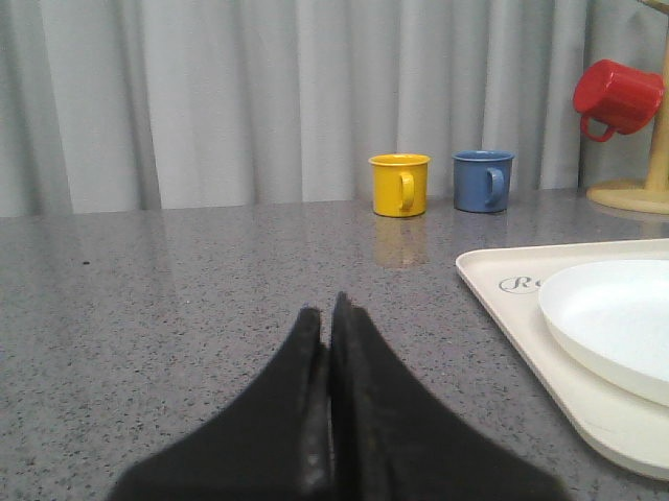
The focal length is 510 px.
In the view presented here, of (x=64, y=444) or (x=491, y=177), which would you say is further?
(x=491, y=177)

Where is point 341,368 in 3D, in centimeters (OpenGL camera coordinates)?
(0.1, -2.8, -10.1)

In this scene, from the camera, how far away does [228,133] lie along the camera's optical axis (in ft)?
2.297

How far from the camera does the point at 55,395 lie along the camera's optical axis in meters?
0.299

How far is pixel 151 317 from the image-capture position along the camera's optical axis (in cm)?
39.3

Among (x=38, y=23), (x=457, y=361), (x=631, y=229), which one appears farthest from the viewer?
(x=38, y=23)

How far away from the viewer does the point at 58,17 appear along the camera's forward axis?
2.109 ft

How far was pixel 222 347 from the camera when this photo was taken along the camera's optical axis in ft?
1.122

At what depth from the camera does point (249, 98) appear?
698 mm

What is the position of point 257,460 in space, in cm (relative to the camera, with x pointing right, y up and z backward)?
(-0.9, -2.7, -6.0)

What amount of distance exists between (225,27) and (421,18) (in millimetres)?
253

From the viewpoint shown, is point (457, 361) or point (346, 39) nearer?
point (457, 361)

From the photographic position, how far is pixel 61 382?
0.312 metres

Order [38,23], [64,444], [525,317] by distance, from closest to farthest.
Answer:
[64,444], [525,317], [38,23]

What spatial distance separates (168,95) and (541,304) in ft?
1.773

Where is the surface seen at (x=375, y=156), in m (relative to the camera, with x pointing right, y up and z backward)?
(0.058, 0.102, -0.734)

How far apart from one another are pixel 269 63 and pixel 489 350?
51.0 centimetres

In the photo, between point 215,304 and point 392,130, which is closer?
point 215,304

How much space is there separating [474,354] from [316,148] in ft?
1.483

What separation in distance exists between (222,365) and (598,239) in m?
0.395

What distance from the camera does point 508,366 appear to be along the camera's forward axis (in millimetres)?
304

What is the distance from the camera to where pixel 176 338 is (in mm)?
357

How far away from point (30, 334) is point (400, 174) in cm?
40.3
